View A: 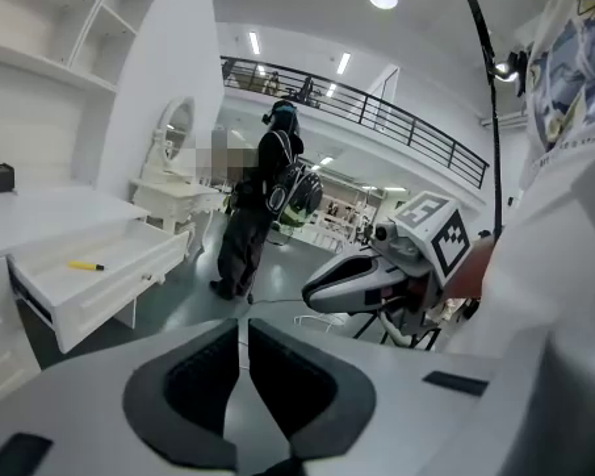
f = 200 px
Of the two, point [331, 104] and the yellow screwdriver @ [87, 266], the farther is point [331, 104].
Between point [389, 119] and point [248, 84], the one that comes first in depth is point [248, 84].
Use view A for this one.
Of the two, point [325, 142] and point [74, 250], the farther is point [325, 142].
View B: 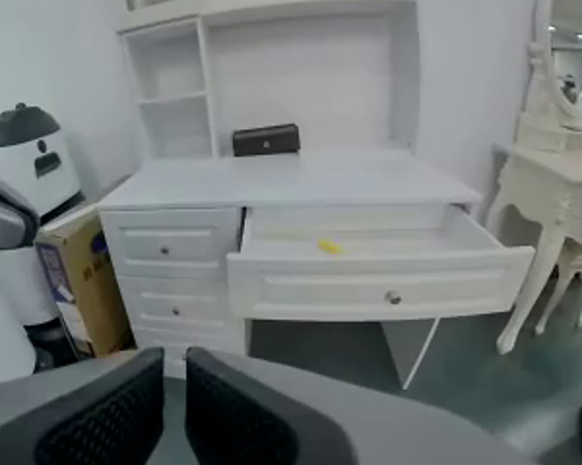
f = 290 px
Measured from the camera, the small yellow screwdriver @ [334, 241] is 2.6 ft away.
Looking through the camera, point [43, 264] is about 2.2 ft away.
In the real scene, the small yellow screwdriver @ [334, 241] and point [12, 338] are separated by 3.3 ft, point to point.
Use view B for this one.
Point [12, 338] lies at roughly 2.0 ft from the camera.
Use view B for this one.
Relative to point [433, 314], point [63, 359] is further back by 1.0 ft.
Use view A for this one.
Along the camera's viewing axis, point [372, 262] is 0.8 ft out.
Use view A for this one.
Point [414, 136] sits 13.5 ft from the camera.
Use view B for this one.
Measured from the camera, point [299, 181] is 2.7 ft away.
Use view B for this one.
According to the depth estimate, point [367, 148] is 3.7 ft from the camera.
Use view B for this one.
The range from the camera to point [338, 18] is 3.2 ft.
